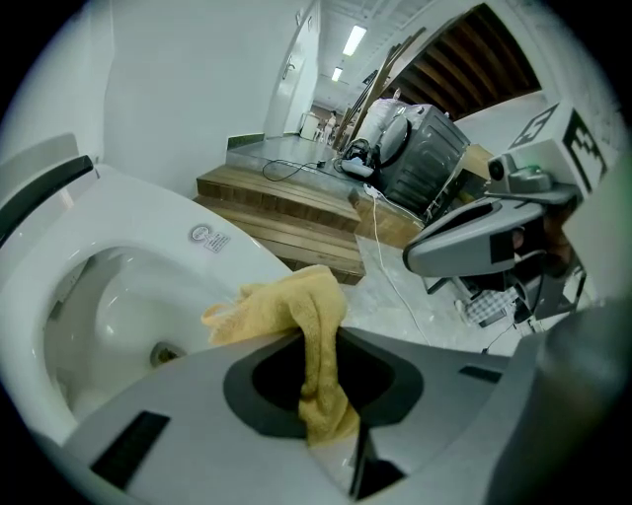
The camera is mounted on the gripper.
The surface at (348, 127) is how far from the surface at (373, 140)? Answer in a sentence.
=> That's roughly 1441 mm.
What distance separates the surface at (360, 212) from the camera? Tell me briefly.
=> 1016 mm, roughly.
Compare the depth of the seat @ (188, 247) and the yellow cloth @ (295, 317). Which is farther? Tell me briefly.
=> Looks like the seat.
Tell me the distance between the yellow cloth @ (295, 317) and the seat @ (188, 247). Tell me briefly.
=> ~135 mm
